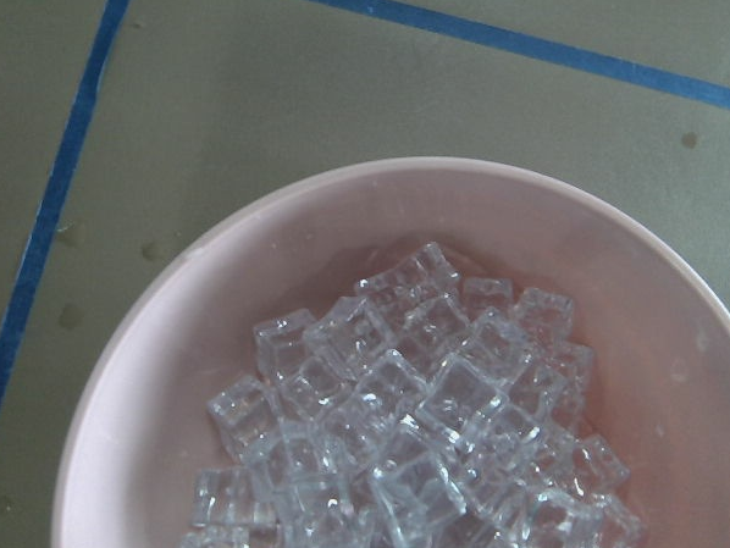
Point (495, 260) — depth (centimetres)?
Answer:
About 21.2 centimetres.
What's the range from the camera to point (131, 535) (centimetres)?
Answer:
About 18.0 centimetres.
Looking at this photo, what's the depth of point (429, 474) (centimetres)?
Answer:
About 19.2 centimetres.
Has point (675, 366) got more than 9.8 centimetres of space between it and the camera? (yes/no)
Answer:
Yes.
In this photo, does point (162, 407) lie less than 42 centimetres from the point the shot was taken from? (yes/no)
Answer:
Yes.
